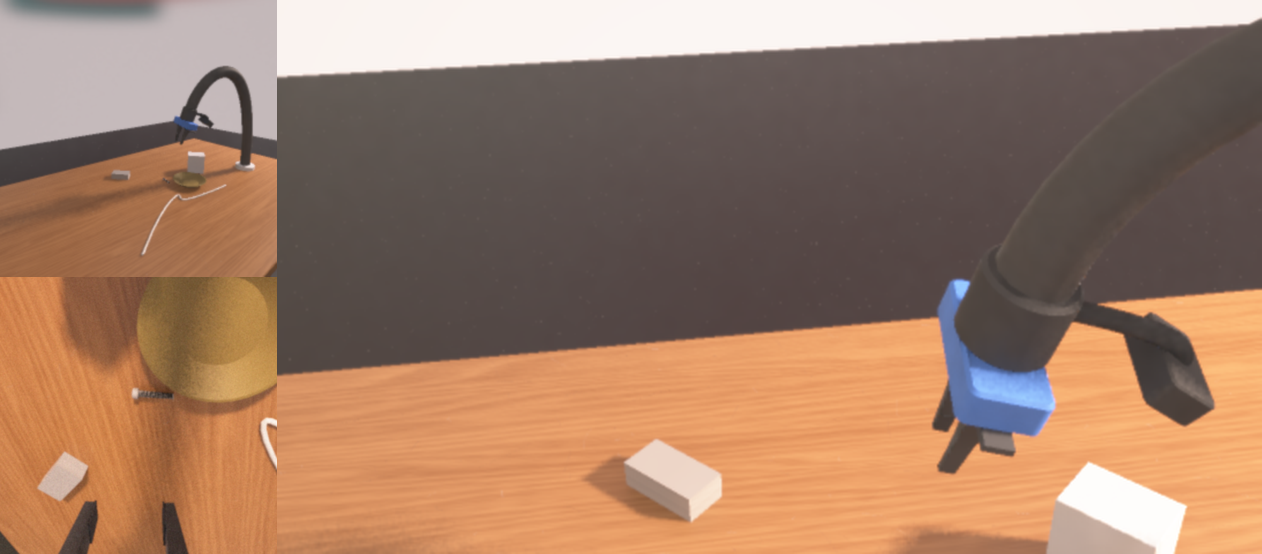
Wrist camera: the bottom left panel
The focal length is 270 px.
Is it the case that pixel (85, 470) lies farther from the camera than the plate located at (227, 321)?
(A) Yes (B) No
(A)
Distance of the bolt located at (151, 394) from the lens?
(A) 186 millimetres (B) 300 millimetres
(B)
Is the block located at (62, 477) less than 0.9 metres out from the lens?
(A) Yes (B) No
(A)
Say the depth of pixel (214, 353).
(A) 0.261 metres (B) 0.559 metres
(A)
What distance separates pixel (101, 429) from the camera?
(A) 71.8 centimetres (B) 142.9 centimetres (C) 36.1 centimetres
(C)
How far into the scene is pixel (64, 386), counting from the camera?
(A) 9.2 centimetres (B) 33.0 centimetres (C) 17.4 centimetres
(B)
